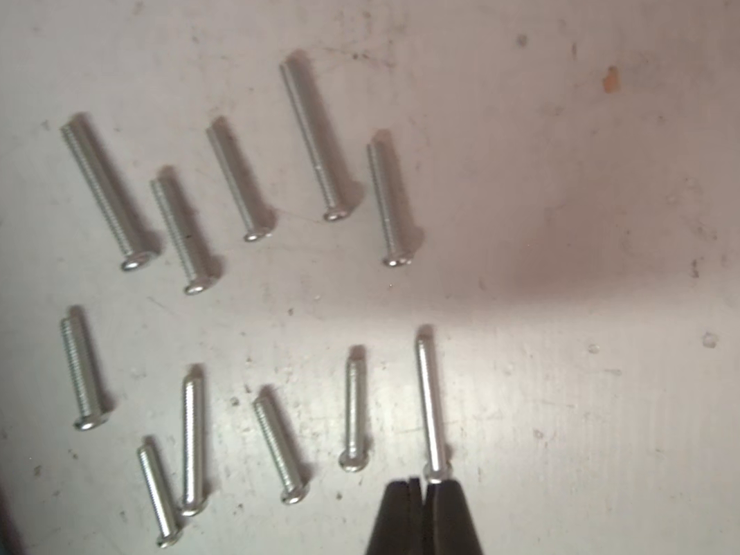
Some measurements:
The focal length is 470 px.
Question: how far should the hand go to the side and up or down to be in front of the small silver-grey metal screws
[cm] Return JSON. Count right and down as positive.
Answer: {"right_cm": -9.7, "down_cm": -4.0}

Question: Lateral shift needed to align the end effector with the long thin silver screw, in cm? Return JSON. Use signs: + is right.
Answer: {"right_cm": -0.4}

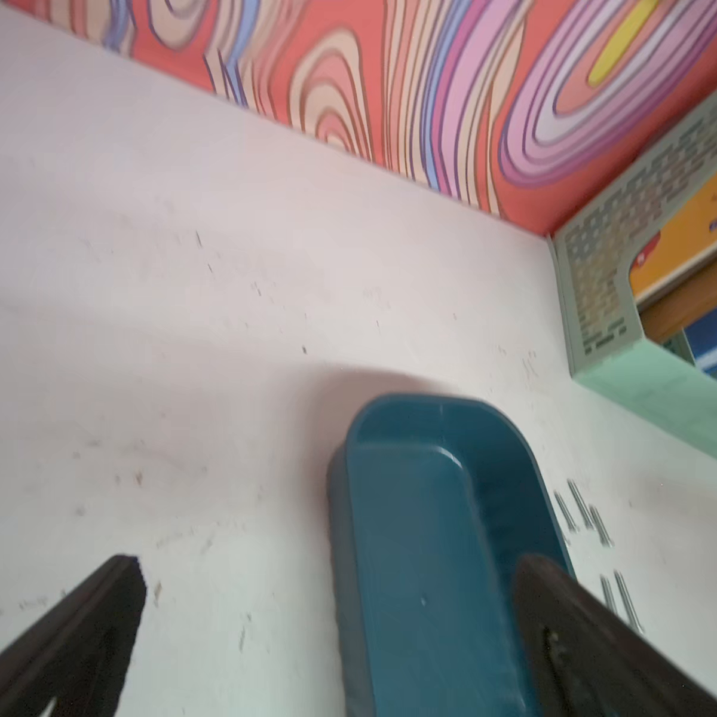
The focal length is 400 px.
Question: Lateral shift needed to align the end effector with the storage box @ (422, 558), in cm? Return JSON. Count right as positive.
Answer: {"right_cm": 7.3}

